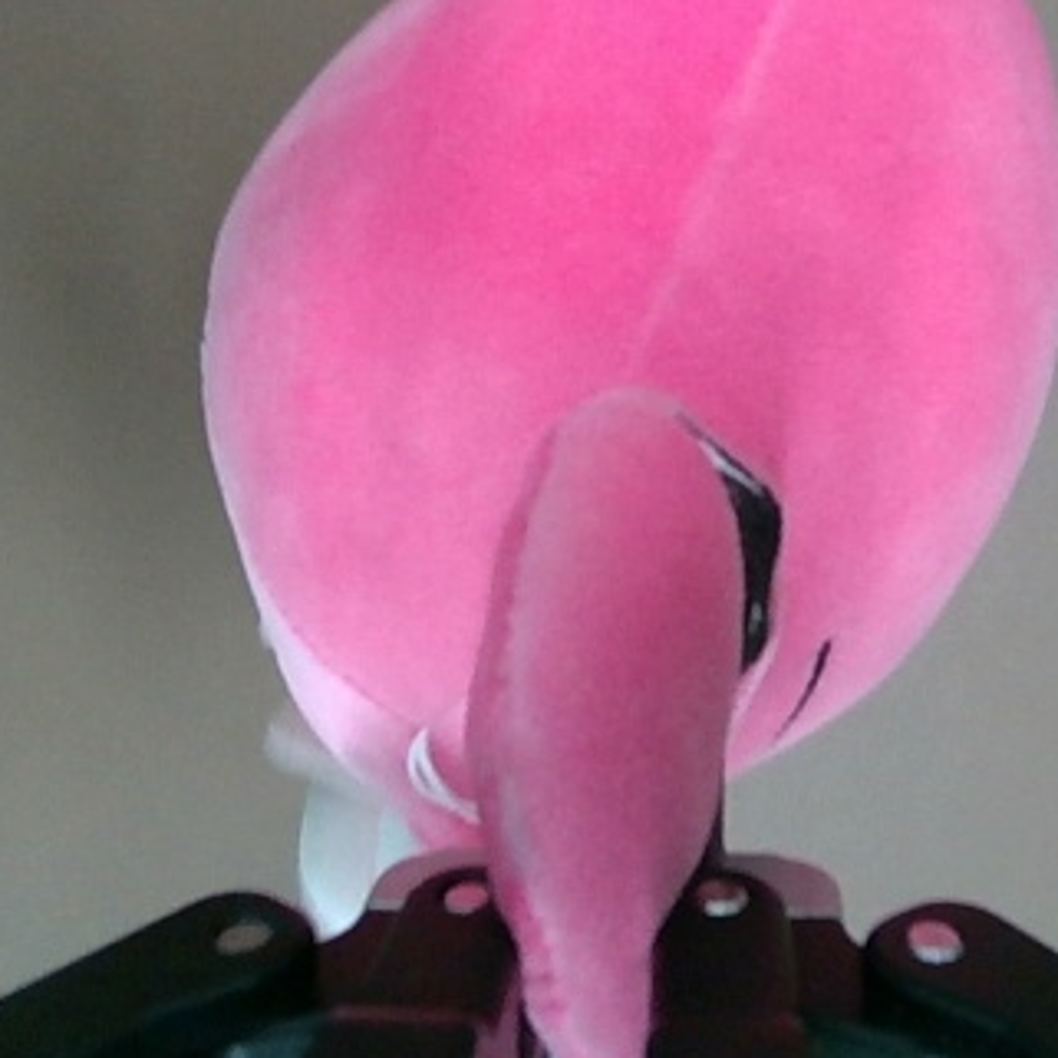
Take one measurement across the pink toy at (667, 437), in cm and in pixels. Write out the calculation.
True size ~ 11.5 cm
Edges: (255, 168), (934, 612)
Size in pixels = sqrt((934 - 255)**2 + (612 - 168)**2) = 811 px
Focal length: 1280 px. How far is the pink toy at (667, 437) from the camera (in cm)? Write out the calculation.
Depth = focal length * true size / size in pixels = 1280 * 11.5 / 811 = 18.2 cm
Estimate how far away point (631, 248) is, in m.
0.163
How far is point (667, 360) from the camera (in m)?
0.159
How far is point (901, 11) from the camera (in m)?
0.183
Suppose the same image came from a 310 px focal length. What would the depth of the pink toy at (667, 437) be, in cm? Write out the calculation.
Depth = focal length * true size / size in pixels = 310 * 11.5 / 811 = 4.4 cm
